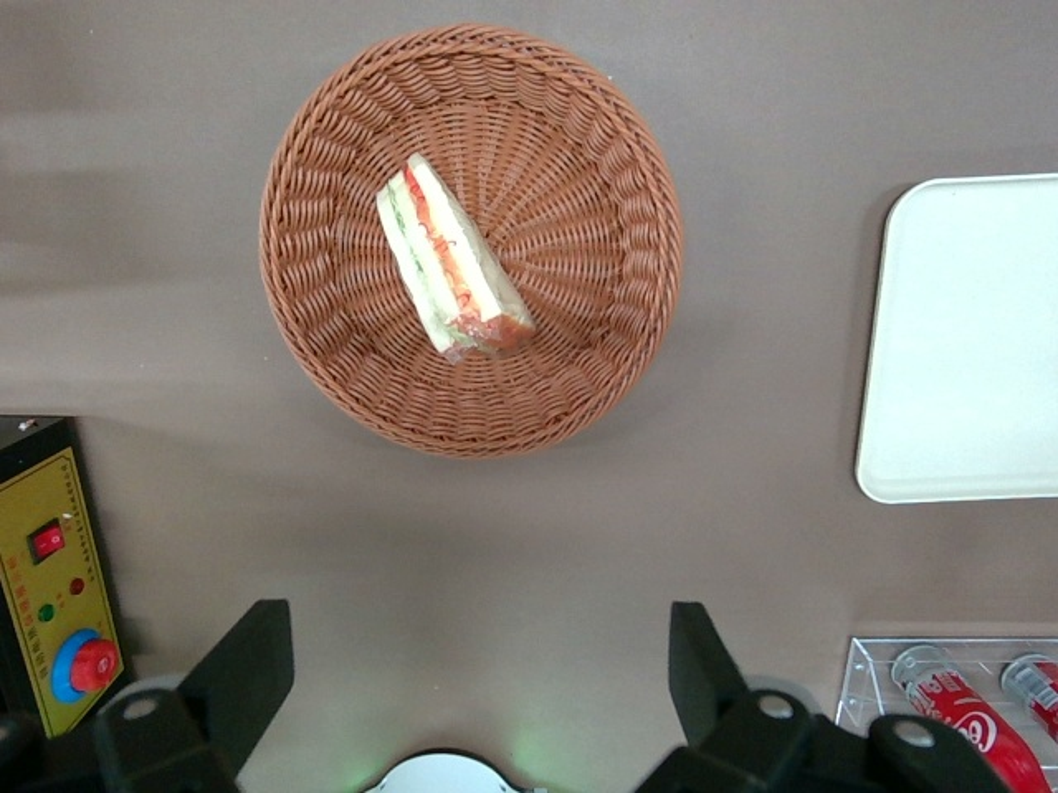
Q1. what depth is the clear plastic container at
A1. 624 millimetres

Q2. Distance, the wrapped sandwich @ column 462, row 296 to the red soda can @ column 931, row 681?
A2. 556 millimetres

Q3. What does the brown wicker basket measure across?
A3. 287 millimetres

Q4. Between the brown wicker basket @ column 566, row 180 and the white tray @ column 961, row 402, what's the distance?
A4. 374 millimetres

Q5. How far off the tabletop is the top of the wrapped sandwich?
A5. 131 millimetres

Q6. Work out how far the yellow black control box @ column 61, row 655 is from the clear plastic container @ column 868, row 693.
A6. 731 millimetres

